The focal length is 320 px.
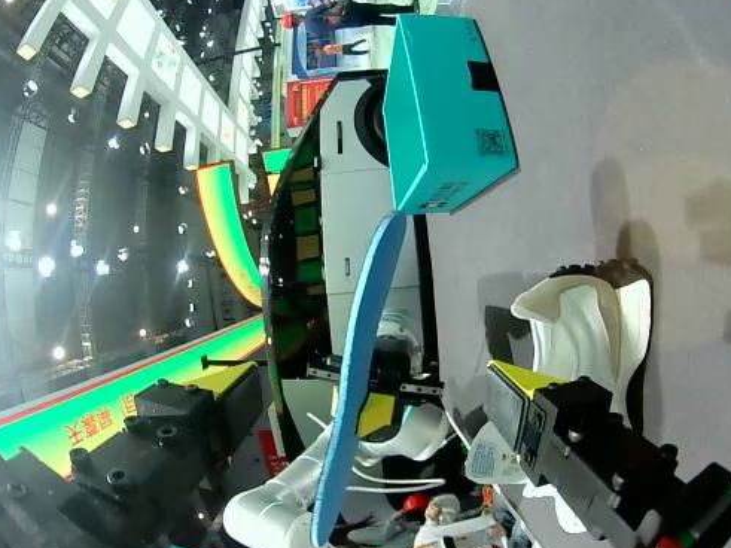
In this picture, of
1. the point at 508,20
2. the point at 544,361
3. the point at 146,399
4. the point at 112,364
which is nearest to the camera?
the point at 146,399

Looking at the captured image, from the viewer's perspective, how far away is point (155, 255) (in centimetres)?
531.8

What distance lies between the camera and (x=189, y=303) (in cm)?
617.3

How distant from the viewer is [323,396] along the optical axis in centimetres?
273.4

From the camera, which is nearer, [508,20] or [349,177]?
[508,20]

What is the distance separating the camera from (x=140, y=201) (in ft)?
16.13

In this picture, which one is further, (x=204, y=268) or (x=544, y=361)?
(x=204, y=268)

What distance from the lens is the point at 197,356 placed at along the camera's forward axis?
19.486ft

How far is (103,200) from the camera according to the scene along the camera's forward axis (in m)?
4.00

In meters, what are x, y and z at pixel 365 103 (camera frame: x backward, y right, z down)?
(-2.659, -0.004, -1.595)

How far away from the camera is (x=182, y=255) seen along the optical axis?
6.04 metres

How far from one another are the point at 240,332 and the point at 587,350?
7.14 meters

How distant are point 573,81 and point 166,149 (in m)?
7.18

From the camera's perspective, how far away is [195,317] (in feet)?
20.58

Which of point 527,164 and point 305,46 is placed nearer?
point 527,164

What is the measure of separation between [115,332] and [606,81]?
6.26m

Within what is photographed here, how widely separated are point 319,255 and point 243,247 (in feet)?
13.95

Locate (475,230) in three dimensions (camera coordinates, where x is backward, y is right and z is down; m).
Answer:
(-0.608, 0.223, -0.087)

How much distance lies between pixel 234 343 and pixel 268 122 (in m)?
5.17

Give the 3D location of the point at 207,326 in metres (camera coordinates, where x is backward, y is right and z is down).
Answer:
(-6.504, -3.590, 1.242)

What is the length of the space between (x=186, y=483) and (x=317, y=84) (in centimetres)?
770.5

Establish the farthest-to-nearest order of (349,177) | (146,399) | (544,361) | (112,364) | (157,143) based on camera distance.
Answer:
1. (157,143)
2. (112,364)
3. (349,177)
4. (544,361)
5. (146,399)

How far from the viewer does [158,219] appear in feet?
17.67
